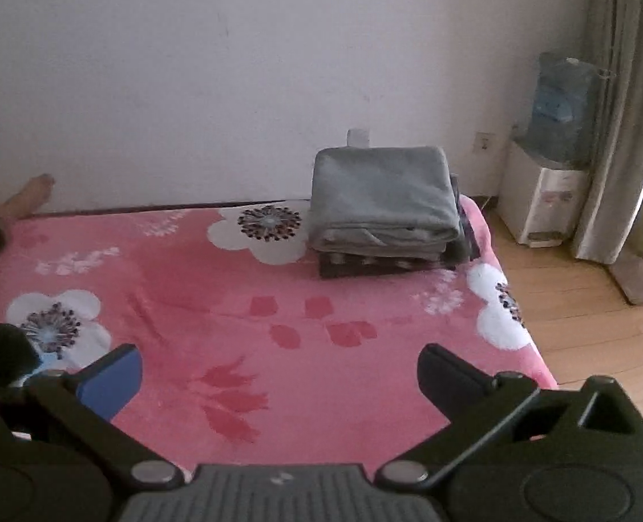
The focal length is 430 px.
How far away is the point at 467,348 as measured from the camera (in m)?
0.615

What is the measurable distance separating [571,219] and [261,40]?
1.340 meters

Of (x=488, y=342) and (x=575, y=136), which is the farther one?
(x=575, y=136)

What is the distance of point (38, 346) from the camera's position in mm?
577

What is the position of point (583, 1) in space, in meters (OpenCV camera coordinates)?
(0.981, -0.908, 1.121)

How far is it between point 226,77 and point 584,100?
49.30 inches

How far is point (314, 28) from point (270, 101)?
29.4 cm

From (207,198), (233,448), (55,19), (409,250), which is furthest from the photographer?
(207,198)

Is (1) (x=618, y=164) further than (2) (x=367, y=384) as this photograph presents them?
Yes

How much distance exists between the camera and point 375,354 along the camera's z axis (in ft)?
2.013

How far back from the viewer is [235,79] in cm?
131.5

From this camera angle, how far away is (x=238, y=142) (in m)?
1.474

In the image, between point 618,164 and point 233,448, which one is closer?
point 233,448

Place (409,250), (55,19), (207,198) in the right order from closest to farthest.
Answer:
1. (409,250)
2. (55,19)
3. (207,198)

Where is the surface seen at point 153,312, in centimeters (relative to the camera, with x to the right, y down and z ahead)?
(-27.1, 8.6, 65.9)

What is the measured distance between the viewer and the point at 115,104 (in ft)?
4.324

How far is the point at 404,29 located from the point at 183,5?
714 mm

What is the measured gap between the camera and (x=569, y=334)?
1276 millimetres

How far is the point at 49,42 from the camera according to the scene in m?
1.138

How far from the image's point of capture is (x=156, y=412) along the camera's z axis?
0.527 m

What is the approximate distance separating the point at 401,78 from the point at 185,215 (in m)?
0.918

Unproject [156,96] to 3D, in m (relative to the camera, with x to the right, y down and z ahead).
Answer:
(-0.556, -0.563, 1.321)

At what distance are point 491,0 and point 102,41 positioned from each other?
1.315m
